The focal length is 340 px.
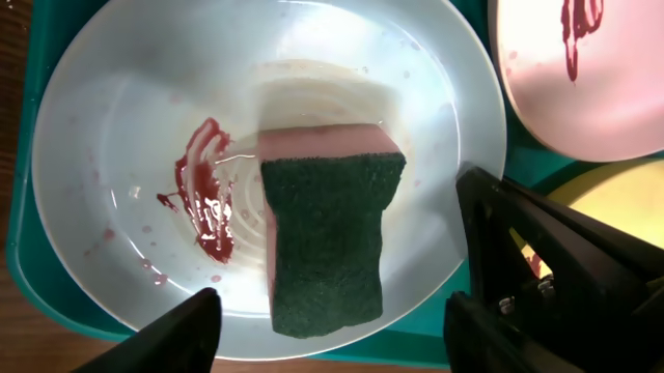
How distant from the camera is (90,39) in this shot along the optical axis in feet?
0.323

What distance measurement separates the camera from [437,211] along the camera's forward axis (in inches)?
7.12

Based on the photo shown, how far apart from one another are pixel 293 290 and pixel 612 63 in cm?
18.8

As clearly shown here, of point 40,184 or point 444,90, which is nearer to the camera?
point 40,184

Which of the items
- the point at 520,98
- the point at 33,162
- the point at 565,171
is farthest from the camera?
the point at 565,171

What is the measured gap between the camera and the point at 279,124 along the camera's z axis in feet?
0.461

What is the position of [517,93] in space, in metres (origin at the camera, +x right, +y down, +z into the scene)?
(0.084, -0.043, 0.153)

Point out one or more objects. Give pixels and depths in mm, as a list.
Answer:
- light blue plate (115,114): 121 mm
- sponge (328,238): 137 mm

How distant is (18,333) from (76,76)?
0.452ft

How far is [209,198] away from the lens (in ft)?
0.486

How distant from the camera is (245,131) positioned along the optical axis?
0.138 metres

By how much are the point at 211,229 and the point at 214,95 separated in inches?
2.43

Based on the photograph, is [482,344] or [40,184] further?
[40,184]

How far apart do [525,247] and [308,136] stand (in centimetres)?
11.3

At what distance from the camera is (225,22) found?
0.383ft

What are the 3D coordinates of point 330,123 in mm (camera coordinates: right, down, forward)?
(-1, -27, 146)

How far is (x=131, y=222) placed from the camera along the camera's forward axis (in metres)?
0.145

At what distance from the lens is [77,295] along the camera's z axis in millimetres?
147
